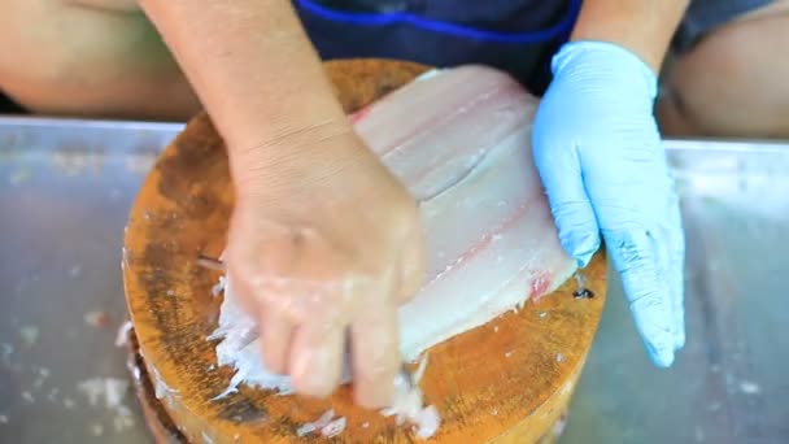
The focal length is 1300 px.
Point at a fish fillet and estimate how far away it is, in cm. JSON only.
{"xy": [456, 212], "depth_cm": 75.8}
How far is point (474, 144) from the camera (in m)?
0.791
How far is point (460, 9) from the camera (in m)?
0.934
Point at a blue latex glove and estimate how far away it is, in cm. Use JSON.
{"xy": [614, 182], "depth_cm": 75.8}
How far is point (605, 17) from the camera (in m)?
0.823
